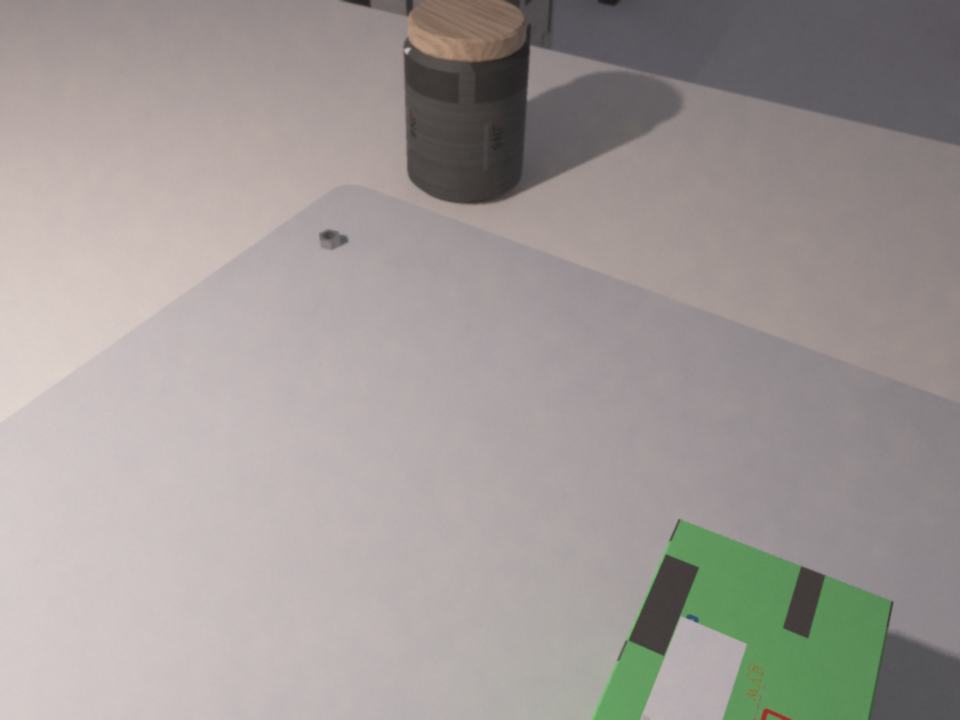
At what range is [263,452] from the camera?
474 millimetres

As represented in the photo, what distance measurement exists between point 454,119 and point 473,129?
0.014 meters

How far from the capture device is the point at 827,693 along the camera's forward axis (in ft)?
0.941

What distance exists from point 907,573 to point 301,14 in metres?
0.738

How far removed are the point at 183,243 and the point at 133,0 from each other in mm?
437

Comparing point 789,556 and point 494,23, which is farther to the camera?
point 494,23

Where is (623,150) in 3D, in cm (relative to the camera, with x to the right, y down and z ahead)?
(11.0, -16.1, 71.7)

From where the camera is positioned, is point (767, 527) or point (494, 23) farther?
point (494, 23)

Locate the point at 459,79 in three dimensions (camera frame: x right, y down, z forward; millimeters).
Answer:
(-13, -177, 588)

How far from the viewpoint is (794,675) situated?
0.291 meters

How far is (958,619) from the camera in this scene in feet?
1.349

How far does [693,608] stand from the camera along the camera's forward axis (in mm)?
308

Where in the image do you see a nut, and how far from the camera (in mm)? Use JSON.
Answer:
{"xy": [329, 239], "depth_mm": 605}

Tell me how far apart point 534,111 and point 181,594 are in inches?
19.61

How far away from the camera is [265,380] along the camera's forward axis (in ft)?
1.687

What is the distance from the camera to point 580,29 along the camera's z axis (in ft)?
9.280

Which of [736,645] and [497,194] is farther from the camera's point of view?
[497,194]

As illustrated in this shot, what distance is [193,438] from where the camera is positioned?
480mm
